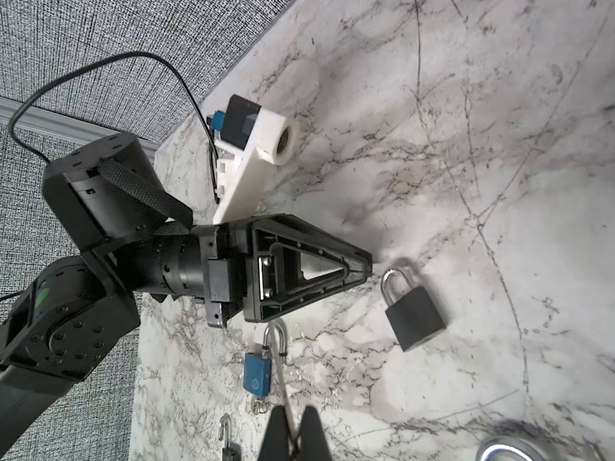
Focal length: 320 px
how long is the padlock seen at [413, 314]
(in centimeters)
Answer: Best guess, 5.4 centimeters.
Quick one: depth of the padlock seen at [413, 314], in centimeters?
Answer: I'd say 20.5 centimeters.
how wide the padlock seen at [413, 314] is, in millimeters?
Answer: That'd be about 32 millimeters.
